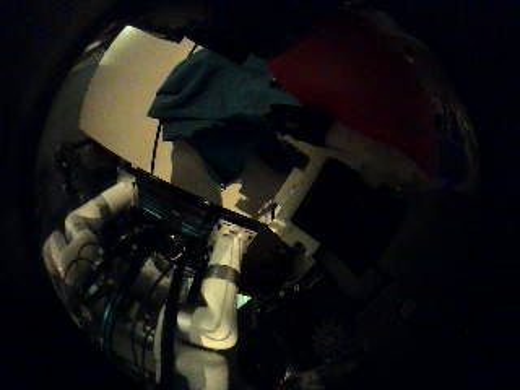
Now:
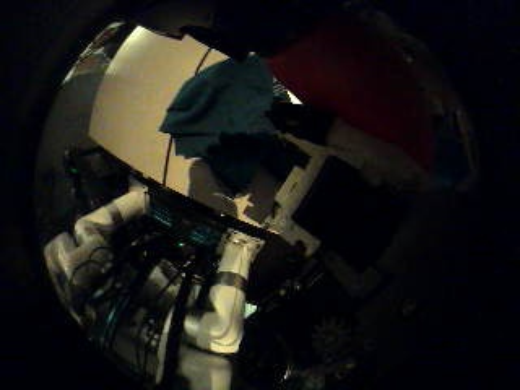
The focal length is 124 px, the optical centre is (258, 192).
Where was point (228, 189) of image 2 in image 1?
[218, 178]
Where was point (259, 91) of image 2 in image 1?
[252, 75]
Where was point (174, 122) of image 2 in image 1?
[162, 106]
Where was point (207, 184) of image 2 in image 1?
[195, 171]
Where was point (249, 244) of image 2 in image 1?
[240, 235]
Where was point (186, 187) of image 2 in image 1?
[173, 174]
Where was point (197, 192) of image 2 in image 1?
[185, 180]
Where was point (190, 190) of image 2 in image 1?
[178, 178]
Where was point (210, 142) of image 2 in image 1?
[199, 127]
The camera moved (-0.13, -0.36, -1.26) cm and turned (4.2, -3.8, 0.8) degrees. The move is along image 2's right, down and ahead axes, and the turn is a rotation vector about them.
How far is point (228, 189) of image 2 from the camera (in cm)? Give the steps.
Match in image 1: (218, 178)
Lens distortion: small
Corrected for the turn = (218, 178) rotated by (-4.2, 3.8, -0.8) degrees = (227, 188)
Disparity in x = 227 - 228 = -1 px, too small to triangulate
Estimated depth ≈ 26.8 cm
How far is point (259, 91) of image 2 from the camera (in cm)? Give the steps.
Match in image 1: (252, 75)
Lens distortion: too large to triangulate
Estimated depth ≈ 17.8 cm
